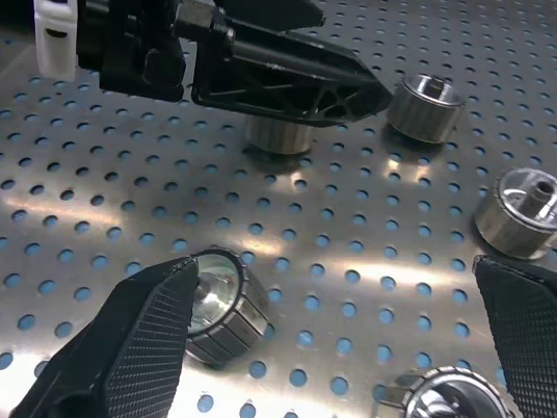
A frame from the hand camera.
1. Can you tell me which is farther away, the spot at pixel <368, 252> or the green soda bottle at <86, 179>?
Not in view.
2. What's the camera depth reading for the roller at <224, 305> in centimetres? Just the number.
13.5
